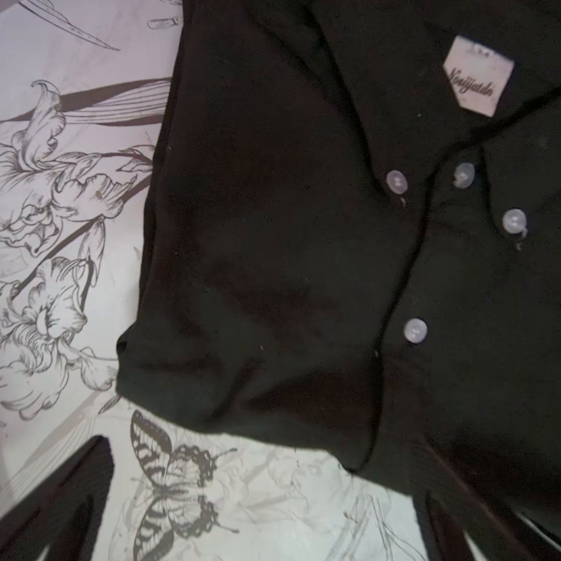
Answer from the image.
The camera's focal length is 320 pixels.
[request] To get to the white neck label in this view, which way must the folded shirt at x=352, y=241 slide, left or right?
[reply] Right
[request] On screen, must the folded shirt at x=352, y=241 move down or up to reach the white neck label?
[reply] Up
